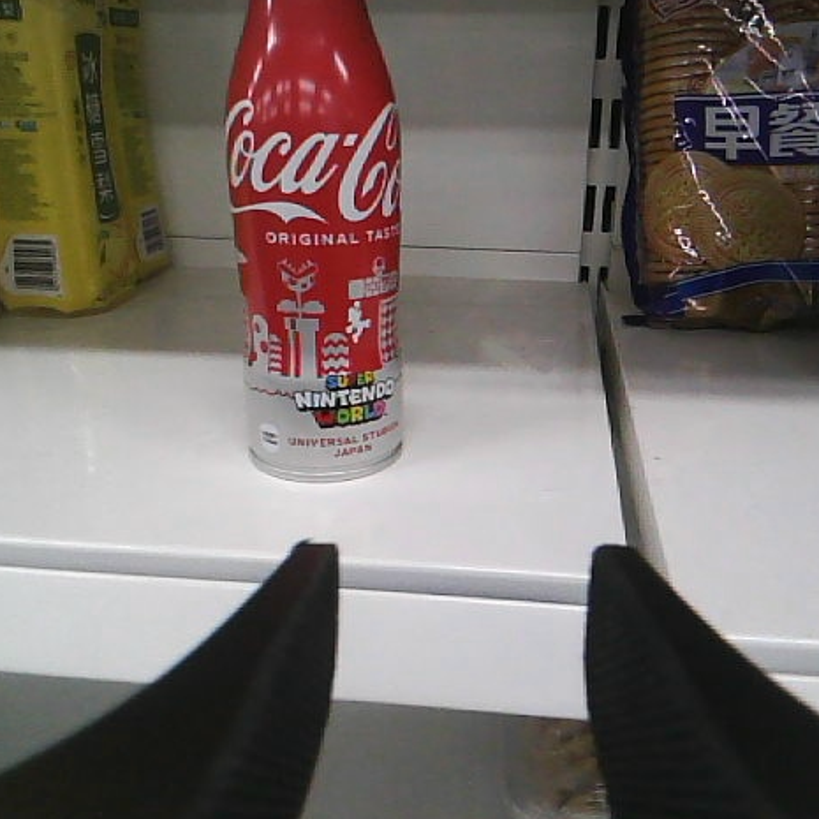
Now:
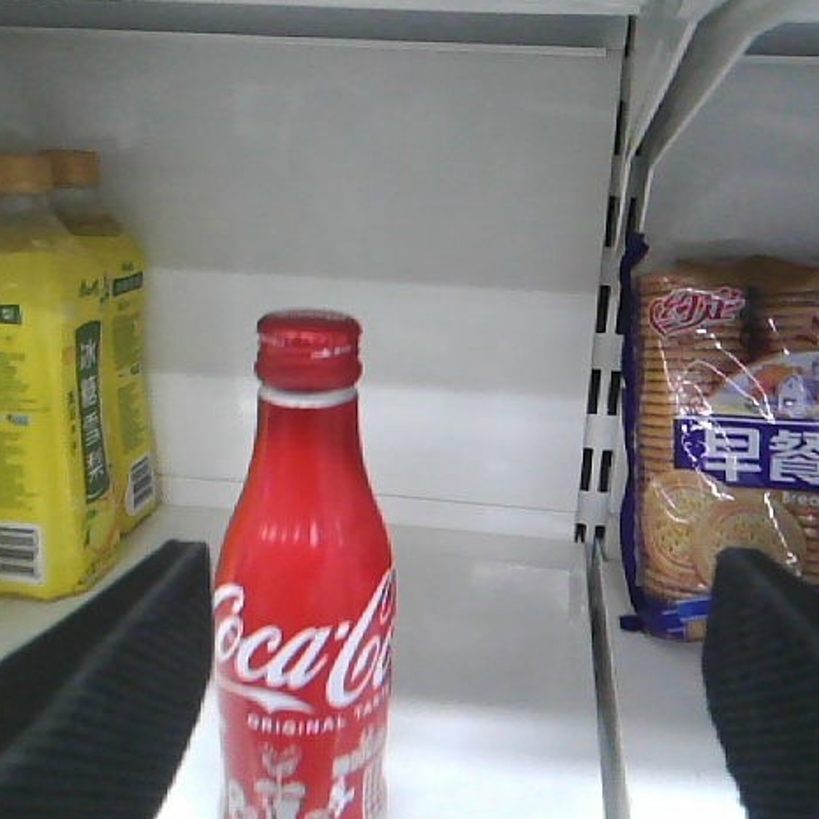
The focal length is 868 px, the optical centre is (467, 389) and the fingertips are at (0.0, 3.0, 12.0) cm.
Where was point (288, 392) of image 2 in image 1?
out of view
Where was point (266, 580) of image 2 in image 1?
[275, 87]
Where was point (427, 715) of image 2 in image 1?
[439, 368]
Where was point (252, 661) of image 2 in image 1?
[266, 171]
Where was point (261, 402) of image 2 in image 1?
out of view
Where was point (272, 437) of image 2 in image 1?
out of view
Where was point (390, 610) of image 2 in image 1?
[395, 144]
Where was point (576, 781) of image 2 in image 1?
[580, 400]
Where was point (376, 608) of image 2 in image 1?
[381, 130]
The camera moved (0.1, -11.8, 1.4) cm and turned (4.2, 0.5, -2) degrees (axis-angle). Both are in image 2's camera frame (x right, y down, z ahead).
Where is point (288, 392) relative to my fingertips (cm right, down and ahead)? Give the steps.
In image 1: out of view, so can't triangulate
Depth by eye ≈ 22.6 cm
Right of the camera = (x - centre x) × depth / focal length = (288 - 467) × 22.6 / 868 = -4.7 cm
Down from the camera = (y - centre y) × depth / focal length = (392 - 389) × 22.6 / 868 = 0.1 cm
From the fingertips = (right, down, depth) - fingertips = (-4.7, 0.1, 22.6) - (0.0, 3.0, 12.0) = (-4.7, -2.9, 10.6) cm
Between the fingers? no
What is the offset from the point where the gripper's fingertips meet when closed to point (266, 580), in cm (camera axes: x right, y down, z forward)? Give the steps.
In image 1: (275, 87)
Lens distortion: small
With the camera's turn undone = (275, 87) rotated by (-4.2, -0.5, 2) degrees = (281, 150)
Disparity in y = 150 - 580 = -430 px
Pixels from centre = 150 - 389 = -239 px
Depth = (focal length × move down - pixels from centre × move ahead) / disparity = (868 × (-11.8) - (-239) × 1.4) / (-430) = (-10242.4 - (-334.6)) / (-430) = -9907.8 / (-430) = 23.0 cm
Right of the camera = (x - centre x) × depth / focal length = (266 - 467) × 23.0 / 868 = -5.3 cm
Down from the camera = (y - centre y) × depth / focal length = (580 - 389) × 23.0 / 868 = 5.1 cm
From the fingertips = (right, down, depth) - fingertips = (-5.3, 5.1, 23.0) - (0.0, 3.0, 12.0) = (-5.3, 2.1, 11.0) cm
Between the fingers? no
